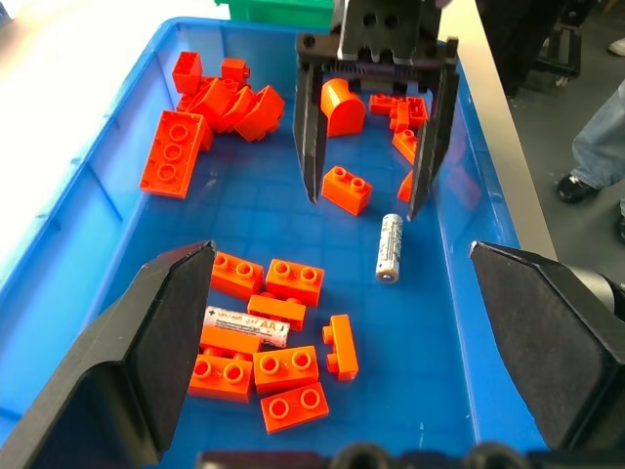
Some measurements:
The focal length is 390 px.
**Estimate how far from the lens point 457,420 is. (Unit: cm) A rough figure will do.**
Approximately 19 centimetres.

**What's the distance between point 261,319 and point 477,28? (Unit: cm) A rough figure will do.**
Approximately 42 centimetres.

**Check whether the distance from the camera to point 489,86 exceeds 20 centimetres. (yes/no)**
Yes.

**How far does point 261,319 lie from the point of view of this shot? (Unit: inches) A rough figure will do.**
Approximately 8 inches.

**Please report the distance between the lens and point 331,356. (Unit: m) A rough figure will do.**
Approximately 0.19 metres.

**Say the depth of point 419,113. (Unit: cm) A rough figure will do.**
Approximately 31 centimetres.

